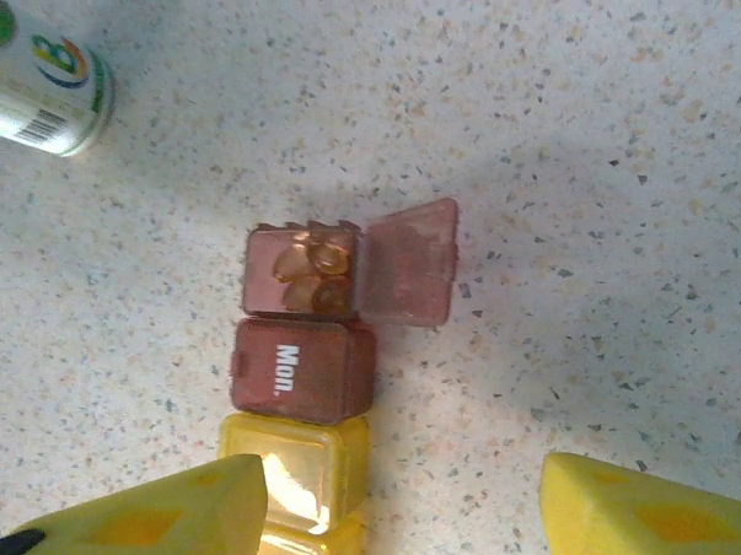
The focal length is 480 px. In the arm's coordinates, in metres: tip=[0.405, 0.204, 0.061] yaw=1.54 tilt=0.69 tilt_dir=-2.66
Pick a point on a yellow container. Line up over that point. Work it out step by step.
Yellow container: pixel (295, 473)
Where the gripper would land: (466, 440)
Gap right in the picture: about -0.042 m
Gap up in the picture: about -0.008 m
Picture right, in the arm's axes = (cos(yaw), sin(yaw)) = (cos(1.54), sin(1.54)) = (0.031, 1.000)
Picture up, in the arm's axes = (-sin(yaw), cos(yaw)) = (-1.000, 0.031)
Move = gap right * picture right + gap up * picture up = -0.042 * (0.031, 1.000) + (-0.008) * (-1.000, 0.031) = (0.007, -0.042) m
Target = tip + move = (0.405, 0.204) + (0.007, -0.042) = (0.412, 0.162) m
Length of the move = sqrt(0.007^2 + (-0.042)^2) = 0.043 m
Lined up before moving (within 0.02 m)? 0.043 >= 0.02, so no
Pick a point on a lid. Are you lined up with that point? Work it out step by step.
Lid: pixel (411, 264)
Where the gripper would land: (466, 440)
Gap right in the picture: about -0.002 m
Gap up in the picture: about 0.044 m
Picture right, in the arm's axes = (cos(yaw), sin(yaw)) = (cos(1.54), sin(1.54)) = (0.031, 1.000)
Picture up, in the arm's axes = (-sin(yaw), cos(yaw)) = (-1.000, 0.031)
Move = gap right * picture right + gap up * picture up = -0.002 * (0.031, 1.000) + 0.044 * (-1.000, 0.031) = (-0.044, -0.001) m
Target = tip + move = (0.405, 0.204) + (-0.044, -0.001) = (0.361, 0.203) m
Length of the move = sqrt((-0.044)^2 + (-0.001)^2) = 0.044 m
Lined up (within 0.02 m)? 0.044 >= 0.02, so no
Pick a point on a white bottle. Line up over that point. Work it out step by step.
White bottle: pixel (50, 92)
Where the gripper would land: (466, 440)
Gap right in the picture: about -0.158 m
Gap up in the picture: about 0.129 m
Picture right, in the arm's axes = (cos(yaw), sin(yaw)) = (cos(1.54), sin(1.54)) = (0.031, 1.000)
Picture up, in the arm's axes = (-sin(yaw), cos(yaw)) = (-1.000, 0.031)
Move = gap right * picture right + gap up * picture up = -0.158 * (0.031, 1.000) + 0.129 * (-1.000, 0.031) = (-0.134, -0.154) m
Target = tip + move = (0.405, 0.204) + (-0.134, -0.154) = (0.271, 0.050) m
Length of the move = sqrt((-0.134)^2 + (-0.154)^2) = 0.204 m
Lined up before moving (within 0.02 m)? 0.204 >= 0.02, so no
